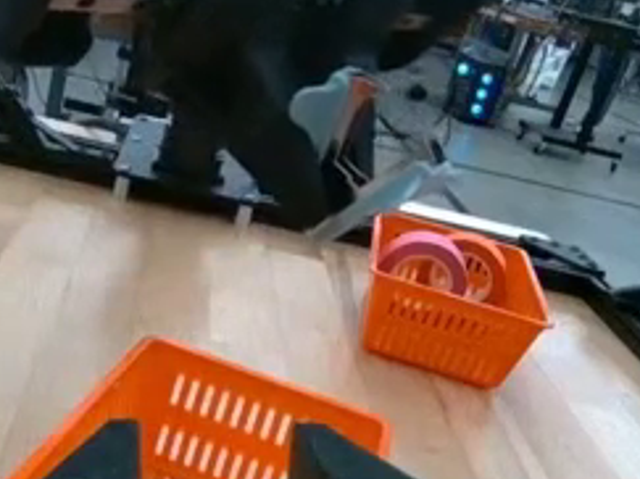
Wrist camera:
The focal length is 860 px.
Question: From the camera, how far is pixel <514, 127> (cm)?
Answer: Around 438.9 cm.

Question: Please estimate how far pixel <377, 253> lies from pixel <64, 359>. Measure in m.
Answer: Around 0.240 m.

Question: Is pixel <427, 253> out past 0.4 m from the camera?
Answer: Yes.

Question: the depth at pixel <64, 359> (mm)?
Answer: Around 438 mm.

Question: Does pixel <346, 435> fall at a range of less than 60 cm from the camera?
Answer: Yes.

